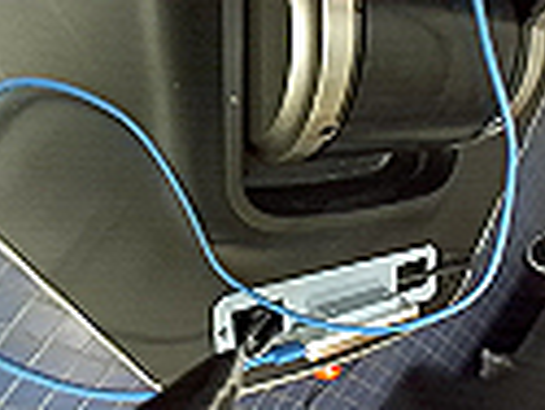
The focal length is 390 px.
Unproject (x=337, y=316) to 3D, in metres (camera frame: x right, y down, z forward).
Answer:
(0.047, 0.080, 0.276)

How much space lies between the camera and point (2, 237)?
0.651ft

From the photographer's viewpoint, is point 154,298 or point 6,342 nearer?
point 154,298

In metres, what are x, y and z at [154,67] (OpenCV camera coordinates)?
(-0.065, -0.076, 0.221)

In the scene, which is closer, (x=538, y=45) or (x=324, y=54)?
(x=324, y=54)

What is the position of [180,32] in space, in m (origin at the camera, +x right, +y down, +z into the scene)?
(-0.050, -0.094, 0.217)

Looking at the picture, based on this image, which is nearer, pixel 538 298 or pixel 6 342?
pixel 6 342

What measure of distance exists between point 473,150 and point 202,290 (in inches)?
10.56

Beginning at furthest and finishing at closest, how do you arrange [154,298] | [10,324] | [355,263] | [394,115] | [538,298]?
1. [538,298]
2. [10,324]
3. [355,263]
4. [154,298]
5. [394,115]

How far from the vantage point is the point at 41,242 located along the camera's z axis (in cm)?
20.7

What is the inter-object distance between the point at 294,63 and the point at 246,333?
0.166 m

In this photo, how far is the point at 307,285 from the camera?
29.2cm

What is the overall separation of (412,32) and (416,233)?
0.195 metres

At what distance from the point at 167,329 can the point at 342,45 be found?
0.192 meters

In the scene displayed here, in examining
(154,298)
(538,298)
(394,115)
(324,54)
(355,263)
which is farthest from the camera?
(538,298)

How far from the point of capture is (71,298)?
21.7 cm

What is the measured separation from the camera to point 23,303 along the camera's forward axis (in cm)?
50.8

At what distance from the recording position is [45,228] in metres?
0.207

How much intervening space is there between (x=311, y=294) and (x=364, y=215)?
72mm

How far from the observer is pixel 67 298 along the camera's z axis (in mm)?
216

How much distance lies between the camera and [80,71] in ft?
0.679

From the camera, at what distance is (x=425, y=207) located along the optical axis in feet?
0.995

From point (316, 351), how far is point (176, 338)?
9.4 centimetres
